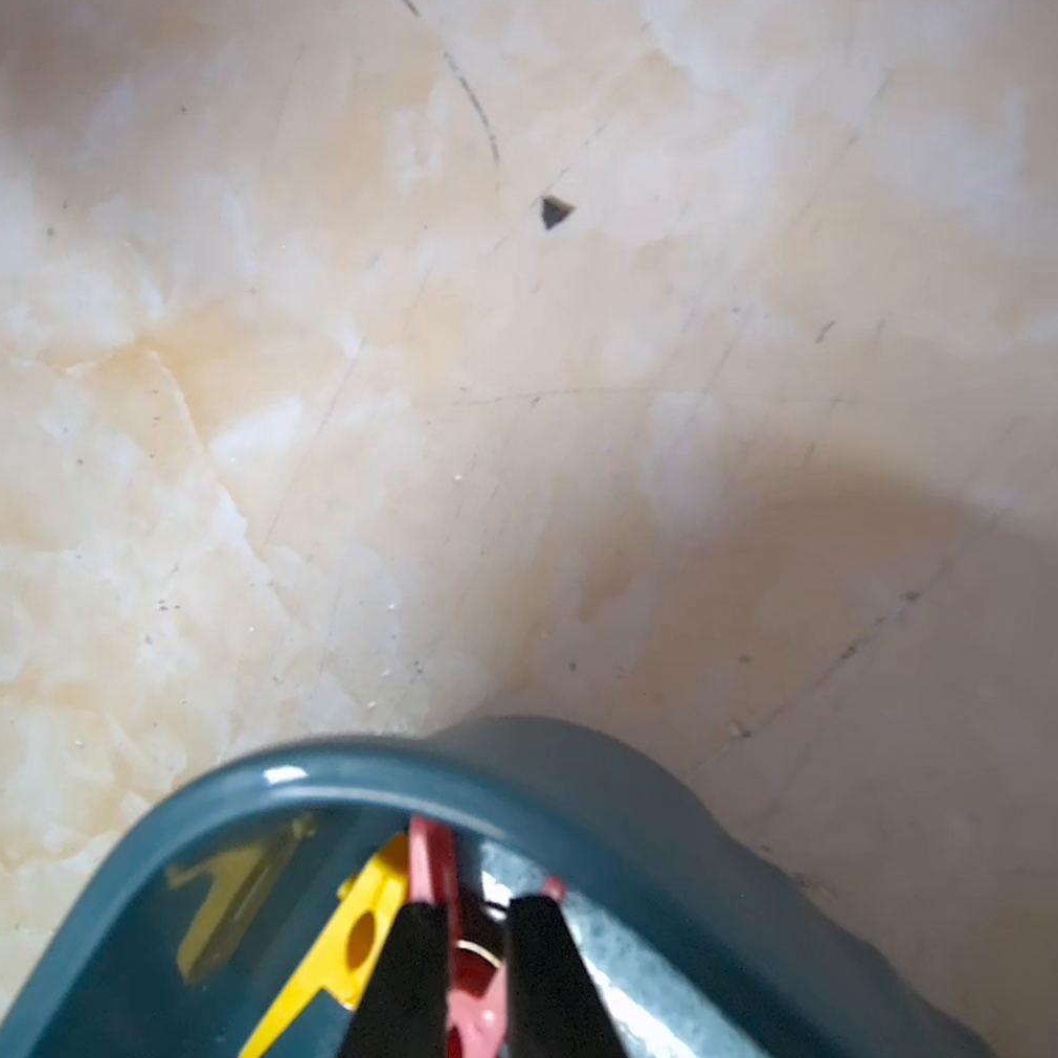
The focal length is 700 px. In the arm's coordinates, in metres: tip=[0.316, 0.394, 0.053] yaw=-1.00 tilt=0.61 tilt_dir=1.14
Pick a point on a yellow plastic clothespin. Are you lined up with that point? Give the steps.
Yellow plastic clothespin: pixel (339, 964)
Where the gripper would land if it went straight down: (541, 857)
Offset right in the image ~ -0.035 m
Offset up in the image ~ -0.019 m
Image right, in the arm's axes = (cos(yaw), sin(yaw)) = (cos(-1.00), sin(-1.00)) = (0.540, -0.841)
Image up, in the arm's axes = (-sin(yaw), cos(yaw)) = (0.841, 0.540)
Move = offset right * image right + offset up * image up = -0.035 * (0.540, -0.841) + (-0.019) * (0.841, 0.540) = (-0.035, 0.019) m
Goal = tip + move = (0.316, 0.394) + (-0.035, 0.019) = (0.281, 0.413) m
Distance to move = sqrt((-0.035)**2 + 0.019**2) = 0.040 m
Lined up (within 0.02 m)? 0.040 >= 0.02, so no
